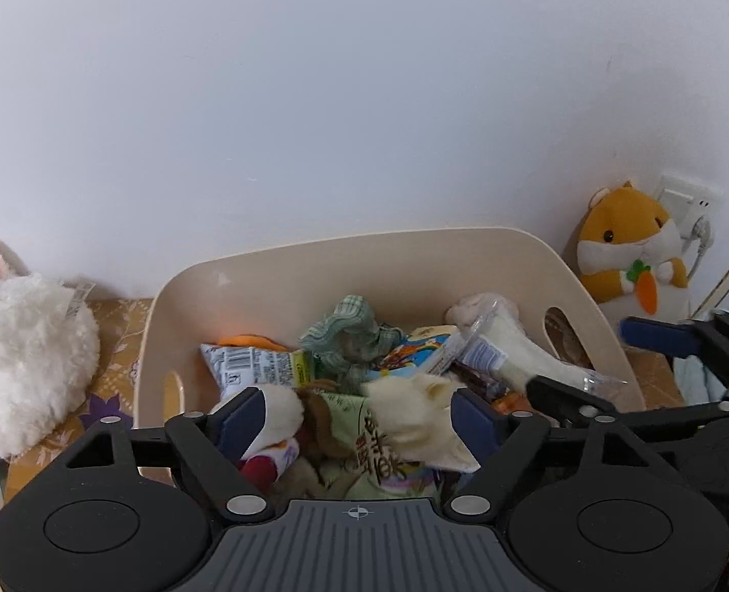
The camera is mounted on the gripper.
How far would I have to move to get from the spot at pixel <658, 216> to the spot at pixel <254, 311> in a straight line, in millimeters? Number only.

380

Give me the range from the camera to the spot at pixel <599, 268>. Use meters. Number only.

0.315

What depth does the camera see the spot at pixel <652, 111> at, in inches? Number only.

10.0

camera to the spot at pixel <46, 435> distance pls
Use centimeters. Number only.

23.6

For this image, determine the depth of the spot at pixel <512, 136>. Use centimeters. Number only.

28.1

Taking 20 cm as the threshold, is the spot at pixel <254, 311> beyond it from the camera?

yes

